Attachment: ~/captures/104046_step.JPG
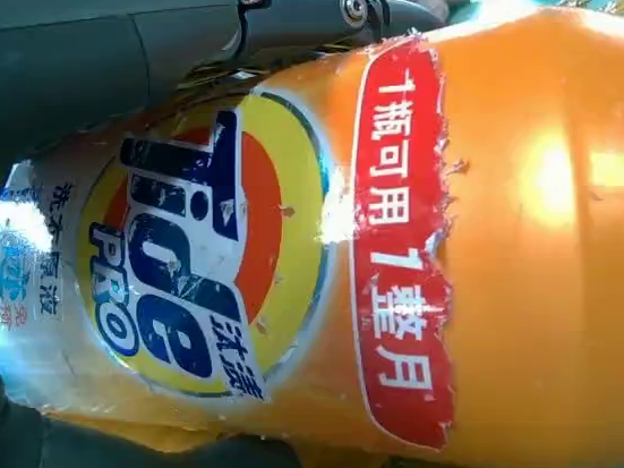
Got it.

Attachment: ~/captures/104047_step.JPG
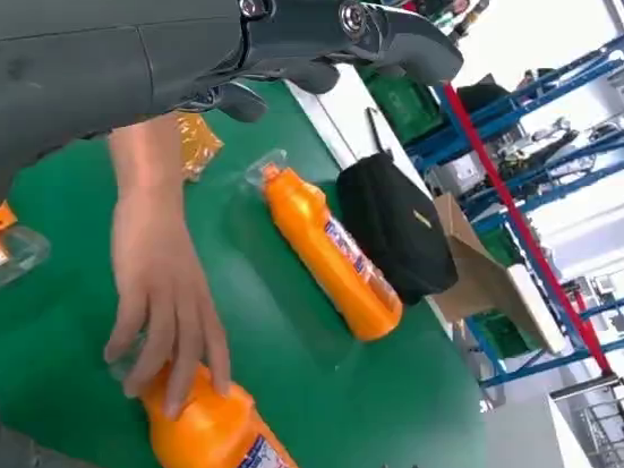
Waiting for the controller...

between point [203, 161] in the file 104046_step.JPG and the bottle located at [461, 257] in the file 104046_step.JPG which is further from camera I'd go with point [203, 161] in the file 104046_step.JPG.
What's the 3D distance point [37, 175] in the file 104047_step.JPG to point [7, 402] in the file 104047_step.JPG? Just about 17.7 cm.
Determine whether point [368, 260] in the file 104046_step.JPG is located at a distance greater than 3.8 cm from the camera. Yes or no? Yes
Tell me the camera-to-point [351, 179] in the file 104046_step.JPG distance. That's 8.0 cm.
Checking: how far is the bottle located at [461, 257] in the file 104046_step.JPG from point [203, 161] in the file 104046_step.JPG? Around 5.1 cm.
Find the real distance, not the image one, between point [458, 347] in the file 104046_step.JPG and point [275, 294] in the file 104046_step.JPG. I'd say 3.2 cm.
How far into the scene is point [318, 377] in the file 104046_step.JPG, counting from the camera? Close to 8.6 cm.
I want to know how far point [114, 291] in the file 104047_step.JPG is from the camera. The depth is 39.6 cm.
